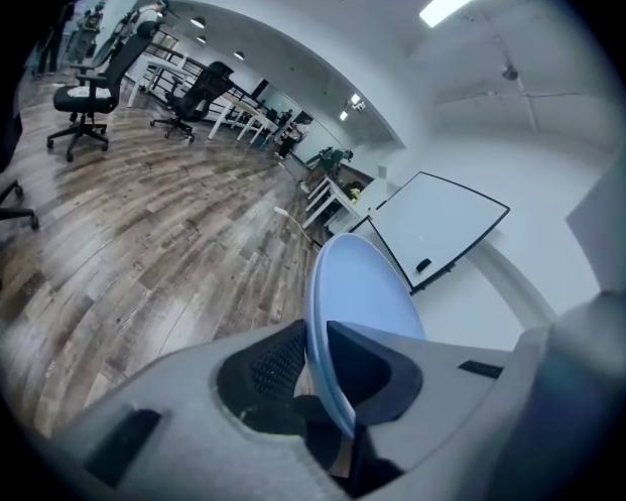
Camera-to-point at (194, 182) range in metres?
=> 1.20 m
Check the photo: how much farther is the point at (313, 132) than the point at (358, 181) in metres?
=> 0.92 m
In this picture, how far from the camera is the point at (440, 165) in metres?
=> 1.49 m
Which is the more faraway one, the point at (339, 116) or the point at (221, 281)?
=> the point at (339, 116)
